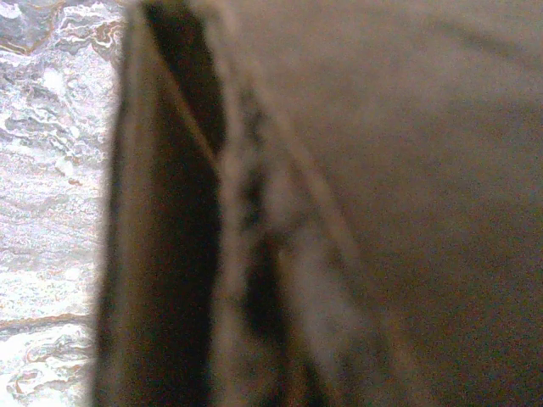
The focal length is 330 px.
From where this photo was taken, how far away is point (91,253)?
~29.9 centimetres
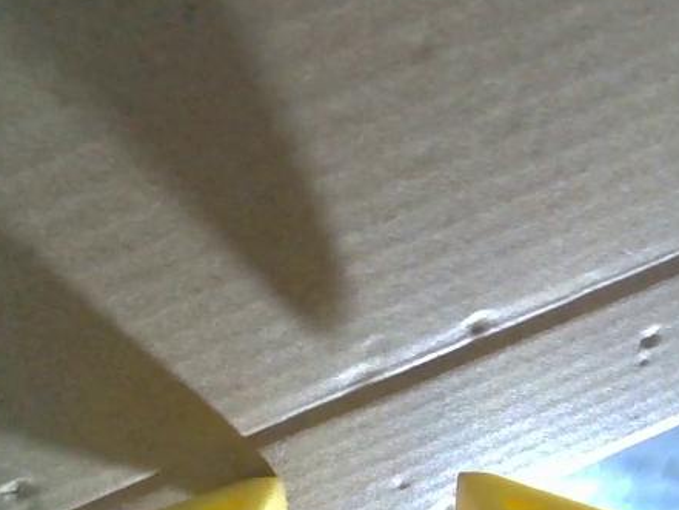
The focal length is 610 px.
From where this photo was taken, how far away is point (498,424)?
~9.9 centimetres
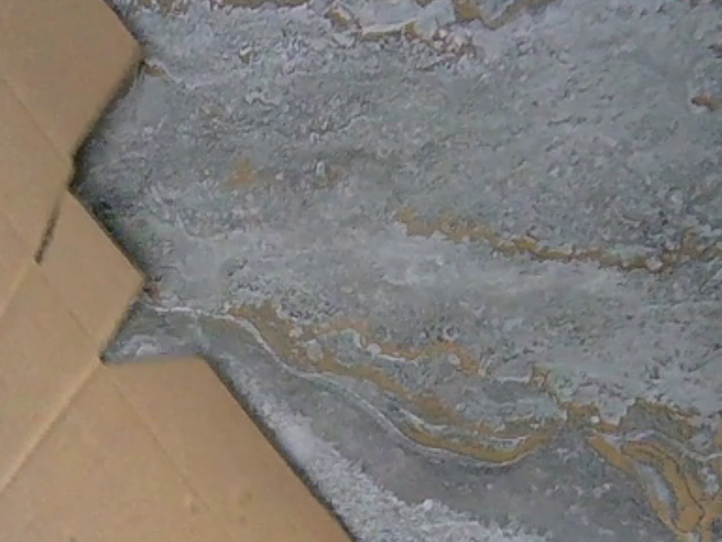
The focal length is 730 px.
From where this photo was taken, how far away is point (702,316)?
~14.8 centimetres
